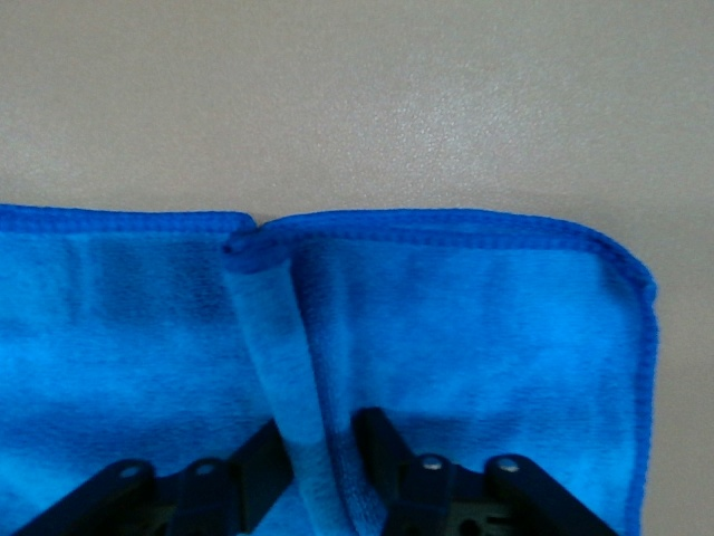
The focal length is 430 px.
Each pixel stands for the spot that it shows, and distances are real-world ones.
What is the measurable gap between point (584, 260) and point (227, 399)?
11.8 cm

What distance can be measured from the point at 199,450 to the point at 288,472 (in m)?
0.030

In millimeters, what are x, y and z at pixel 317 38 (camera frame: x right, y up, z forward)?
(-13, 69, 128)

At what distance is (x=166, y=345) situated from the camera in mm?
132

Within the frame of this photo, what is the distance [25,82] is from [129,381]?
9.6 centimetres

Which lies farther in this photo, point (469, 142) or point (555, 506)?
point (469, 142)

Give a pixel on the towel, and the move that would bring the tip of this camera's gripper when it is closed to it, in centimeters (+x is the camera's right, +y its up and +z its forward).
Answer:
(468, 336), offset (4.4, 3.9, -3.1)

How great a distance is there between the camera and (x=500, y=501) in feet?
0.326

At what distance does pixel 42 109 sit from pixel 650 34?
0.184 metres

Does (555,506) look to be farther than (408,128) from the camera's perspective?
No

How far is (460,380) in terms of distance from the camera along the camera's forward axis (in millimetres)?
135

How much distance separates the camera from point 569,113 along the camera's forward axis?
131 millimetres

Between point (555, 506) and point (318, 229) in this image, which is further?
point (318, 229)

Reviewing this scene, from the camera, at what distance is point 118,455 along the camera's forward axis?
0.137m

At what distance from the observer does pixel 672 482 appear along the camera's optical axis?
0.495ft

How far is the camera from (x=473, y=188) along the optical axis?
135 millimetres

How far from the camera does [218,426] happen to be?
137 millimetres

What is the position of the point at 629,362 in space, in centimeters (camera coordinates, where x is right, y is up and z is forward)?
(8.5, -2.9, 13.5)
